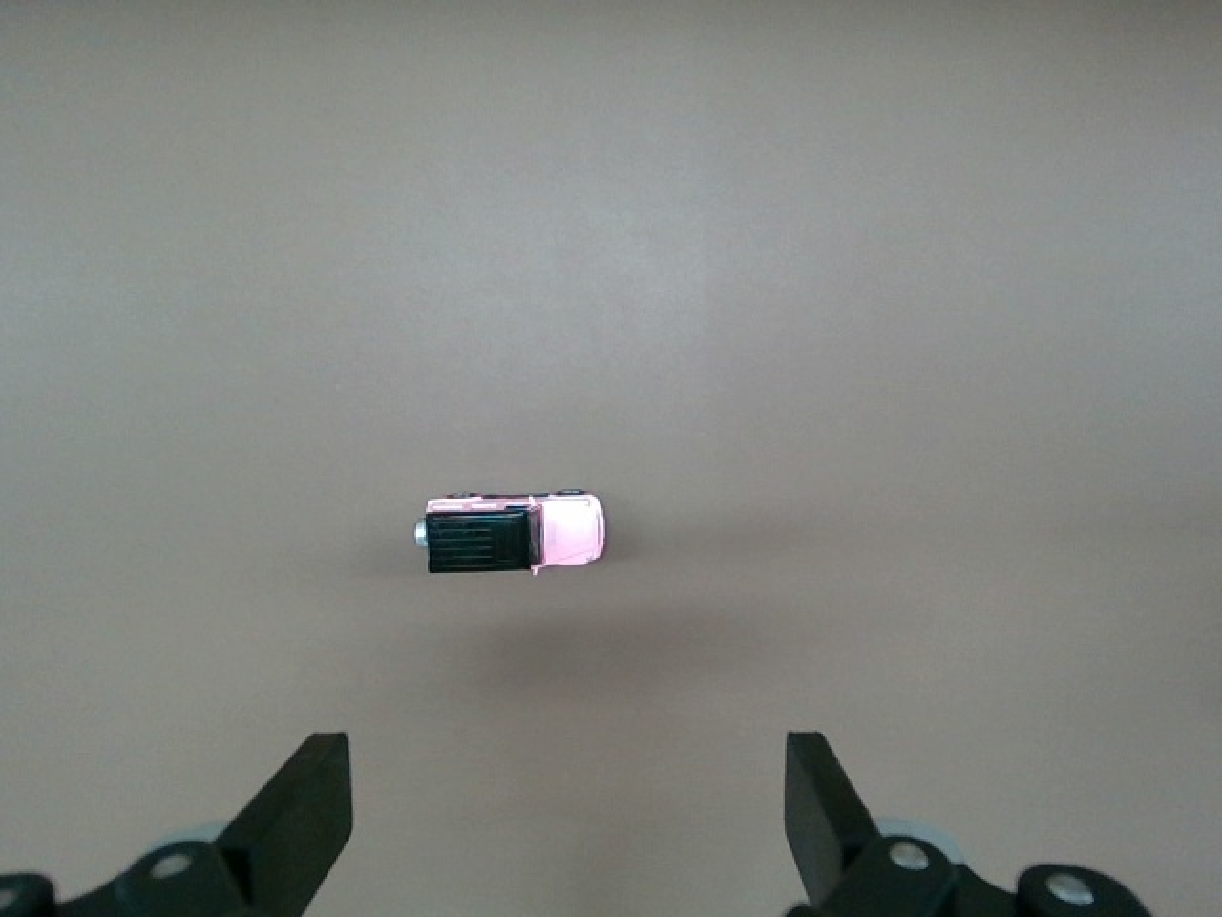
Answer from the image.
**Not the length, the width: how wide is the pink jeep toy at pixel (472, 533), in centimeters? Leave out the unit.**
5.1

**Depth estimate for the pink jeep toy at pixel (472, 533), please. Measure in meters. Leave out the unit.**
0.501

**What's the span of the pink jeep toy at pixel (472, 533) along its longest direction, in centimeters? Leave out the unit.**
13.1

